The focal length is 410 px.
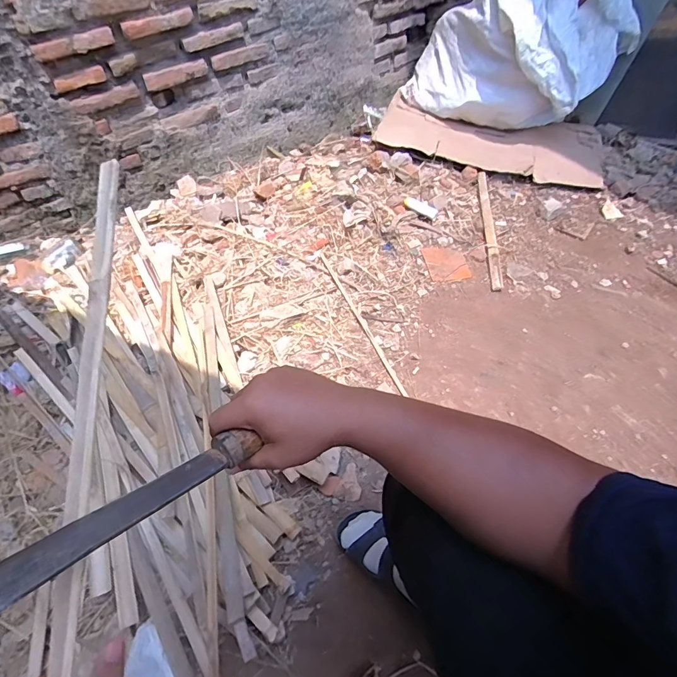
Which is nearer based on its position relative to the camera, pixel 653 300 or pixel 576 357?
pixel 576 357

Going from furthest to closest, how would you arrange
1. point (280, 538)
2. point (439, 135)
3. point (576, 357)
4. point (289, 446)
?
1. point (439, 135)
2. point (576, 357)
3. point (280, 538)
4. point (289, 446)

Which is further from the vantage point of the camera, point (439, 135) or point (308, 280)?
point (439, 135)

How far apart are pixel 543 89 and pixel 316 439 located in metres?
1.662

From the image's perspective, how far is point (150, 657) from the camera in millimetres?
664

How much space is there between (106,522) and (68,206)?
1.327 metres

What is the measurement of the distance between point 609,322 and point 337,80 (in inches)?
53.03

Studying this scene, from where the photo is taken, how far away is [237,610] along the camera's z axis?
26.50 inches

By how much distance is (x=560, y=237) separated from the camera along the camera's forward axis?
4.378 feet

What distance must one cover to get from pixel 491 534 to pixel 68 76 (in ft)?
4.885

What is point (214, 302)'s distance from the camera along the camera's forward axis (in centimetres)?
109.5

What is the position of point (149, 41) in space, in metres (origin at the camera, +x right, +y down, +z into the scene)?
(-0.566, -0.891, 1.216)

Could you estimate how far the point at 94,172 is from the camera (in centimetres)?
127.3

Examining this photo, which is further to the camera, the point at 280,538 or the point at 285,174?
the point at 285,174

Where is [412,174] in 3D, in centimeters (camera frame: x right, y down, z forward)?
(27.3, -60.6, 149.6)

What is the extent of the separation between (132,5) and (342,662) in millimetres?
1662

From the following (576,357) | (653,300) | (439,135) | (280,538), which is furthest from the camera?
(439,135)

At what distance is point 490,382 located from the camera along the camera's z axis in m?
0.990

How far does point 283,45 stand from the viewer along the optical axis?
4.741 ft

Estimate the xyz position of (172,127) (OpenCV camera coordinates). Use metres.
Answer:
(-0.561, -0.712, 1.369)

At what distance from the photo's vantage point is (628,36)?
4.962 feet

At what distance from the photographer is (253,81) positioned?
144.4cm

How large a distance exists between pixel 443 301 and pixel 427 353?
0.628ft
